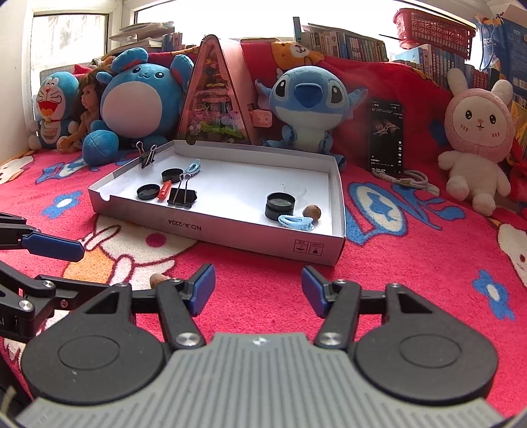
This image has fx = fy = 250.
Operator: Placing a thin print of this photo face down on a lightbox and looking down through the paper, which side would the black round lid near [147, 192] appear on: right or left?
Robot: right
Operator: Someone directly behind the camera, looking where it looks, wants to face the black round lid. Should they turn left or right?
Robot: left
